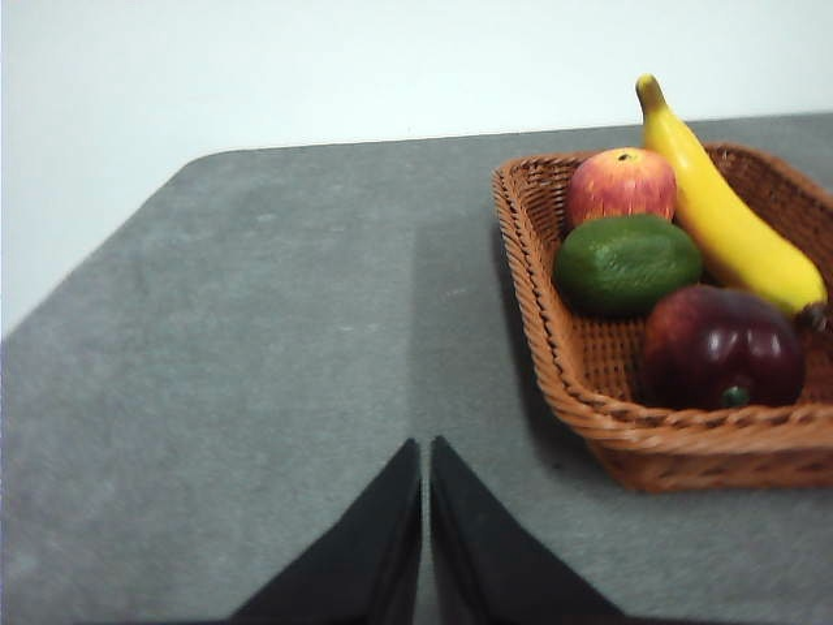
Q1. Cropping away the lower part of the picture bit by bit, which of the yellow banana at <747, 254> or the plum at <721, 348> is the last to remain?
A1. the yellow banana

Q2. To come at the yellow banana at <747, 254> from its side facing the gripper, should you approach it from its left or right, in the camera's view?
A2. left

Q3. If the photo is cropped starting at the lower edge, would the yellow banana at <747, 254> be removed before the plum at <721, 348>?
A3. no

